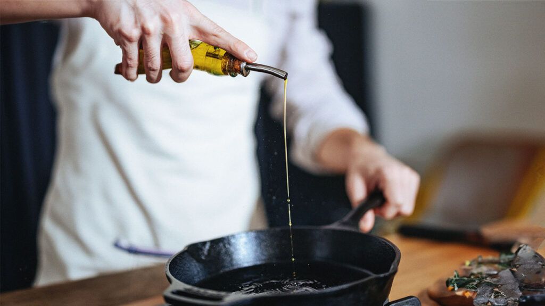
Seen from the camera, which is farther off, the black pan rim or the olive oil bottle at (212, 63)?
The olive oil bottle
Tell me how long the olive oil bottle at (212, 63) is, end to end.
Approximately 8.2 inches
What is the distance between the black pan rim at (324, 290) and the olive oil bottle at (212, 63), measured point to point?
Approximately 12.7 inches
Let me know the length of the black pan rim.
Approximately 9.8 inches
